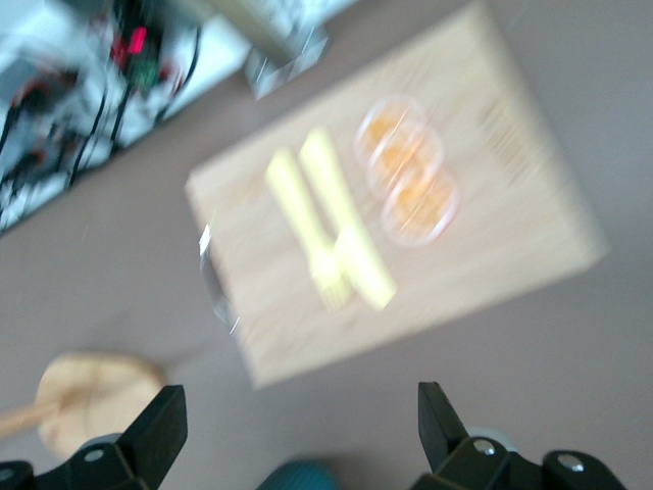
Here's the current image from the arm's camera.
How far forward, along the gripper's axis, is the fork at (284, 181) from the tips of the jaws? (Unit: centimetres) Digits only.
26.3
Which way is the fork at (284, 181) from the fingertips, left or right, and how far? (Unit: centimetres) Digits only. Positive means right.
-3.4
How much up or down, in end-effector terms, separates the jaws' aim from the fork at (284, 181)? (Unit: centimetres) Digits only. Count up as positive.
9.8
